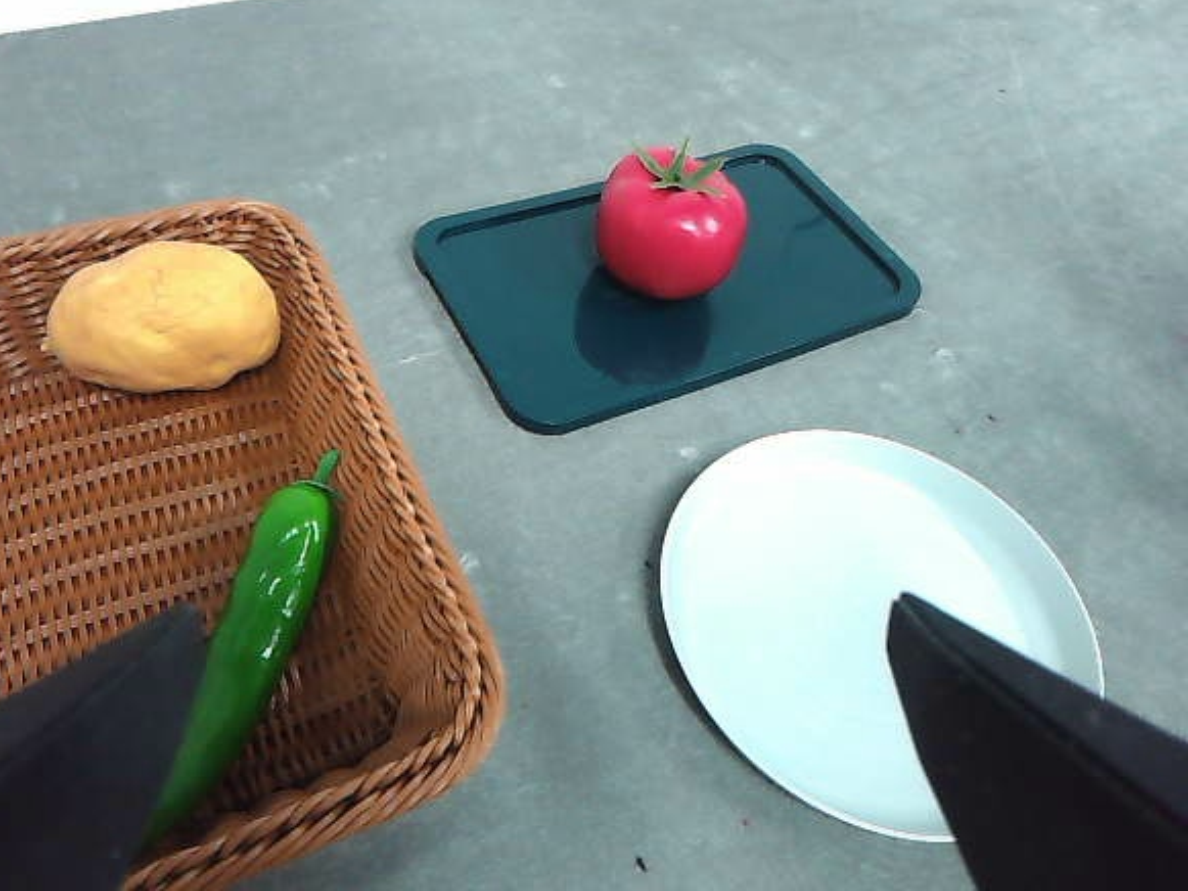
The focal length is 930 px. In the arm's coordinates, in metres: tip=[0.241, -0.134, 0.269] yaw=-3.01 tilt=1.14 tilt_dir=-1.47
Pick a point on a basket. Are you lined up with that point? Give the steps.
Basket: pixel (58, 507)
Where the gripper would land if lowered vertically: below the image
Error right in the image ≈ -0.191 m
Error up in the image ≈ 0.180 m
Image right, in the arm's axes = (cos(yaw), sin(yaw)) = (cos(-3.01), sin(-3.01)) = (-0.991, -0.131)
Image up, in the arm's axes = (-sin(yaw), cos(yaw)) = (0.131, -0.991)
Move = error right * image right + error up * image up = -0.191 * (-0.991, -0.131) + 0.180 * (0.131, -0.991) = (0.213, -0.153) m
New position = tip + move = (0.241, -0.134) + (0.213, -0.153) = (0.454, -0.287) m
Distance to move = sqrt(0.213^2 + (-0.153)^2) = 0.262 m
Lined up (within 0.02 m)? 0.262 >= 0.02, so no
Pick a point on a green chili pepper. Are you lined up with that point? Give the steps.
Green chili pepper: pixel (272, 595)
Where the gripper would land if lowered vertically: below the image
Error right in the image ≈ -0.089 m
Error up in the image ≈ 0.126 m
Image right, in the arm's axes = (cos(yaw), sin(yaw)) = (cos(-3.01), sin(-3.01)) = (-0.991, -0.131)
Image up, in the arm's axes = (-sin(yaw), cos(yaw)) = (0.131, -0.991)
Move = error right * image right + error up * image up = -0.089 * (-0.991, -0.131) + 0.126 * (0.131, -0.991) = (0.105, -0.113) m
New position = tip + move = (0.241, -0.134) + (0.105, -0.113) = (0.346, -0.247) m
Distance to move = sqrt(0.105^2 + (-0.113)^2) = 0.154 m
Lined up (within 0.02 m)? 0.154 >= 0.02, so no
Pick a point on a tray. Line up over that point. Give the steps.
Tray: pixel (577, 350)
Where the gripper would land if lowered vertically: below the image
Error right in the image ≈ 0.031 m
Error up in the image ≈ 0.302 m
Image right, in the arm's axes = (cos(yaw), sin(yaw)) = (cos(-3.01), sin(-3.01)) = (-0.991, -0.131)
Image up, in the arm's axes = (-sin(yaw), cos(yaw)) = (0.131, -0.991)
Move = error right * image right + error up * image up = 0.031 * (-0.991, -0.131) + 0.302 * (0.131, -0.991) = (0.009, -0.303) m
New position = tip + move = (0.241, -0.134) + (0.009, -0.303) = (0.250, -0.437) m
Distance to move = sqrt(0.009^2 + (-0.303)^2) = 0.303 m
Lined up to begin with (within 0.02 m)? 0.303 >= 0.02, so no
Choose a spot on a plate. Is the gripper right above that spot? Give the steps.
Plate: pixel (794, 542)
Where the gripper would land if lowered vertically: below the image
Error right in the image ≈ 0.129 m
Error up in the image ≈ 0.190 m
Image right, in the arm's axes = (cos(yaw), sin(yaw)) = (cos(-3.01), sin(-3.01)) = (-0.991, -0.131)
Image up, in the arm's axes = (-sin(yaw), cos(yaw)) = (0.131, -0.991)
Move = error right * image right + error up * image up = 0.129 * (-0.991, -0.131) + 0.190 * (0.131, -0.991) = (-0.103, -0.205) m
New position = tip + move = (0.241, -0.134) + (-0.103, -0.205) = (0.138, -0.339) m
Distance to move = sqrt((-0.103)^2 + (-0.205)^2) = 0.229 m
Lined up (within 0.02 m)? 0.229 >= 0.02, so no
